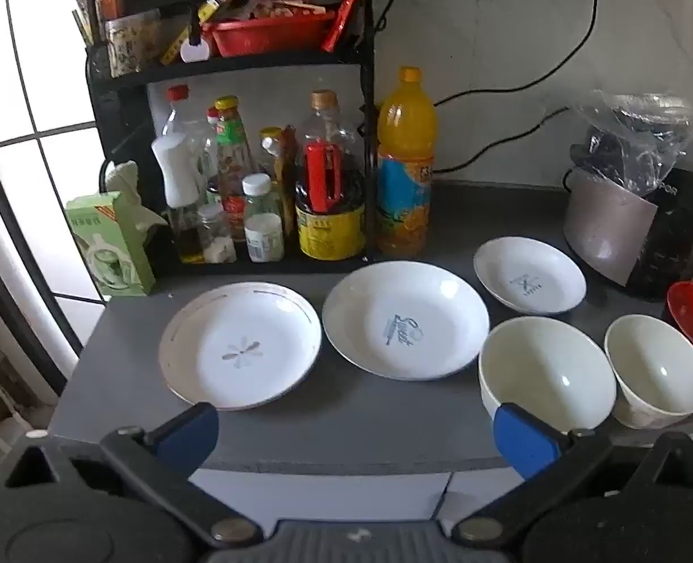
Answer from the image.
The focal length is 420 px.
Check which of the spot at <397, 473> and the spot at <20, 301> is farther from the camera. the spot at <20, 301>
In this image, which is closer: the spot at <73, 342> or the spot at <450, 193>? the spot at <450, 193>
the camera and the spot at <684, 349> more than 300 millimeters apart? Reply YES or NO. YES
From the spot at <20, 301>, how far is the spot at <450, 193>? 1284 millimeters
Say whether the spot at <32, 288> is located less than 2400 millimeters from the camera that shot this. Reply YES or NO. YES
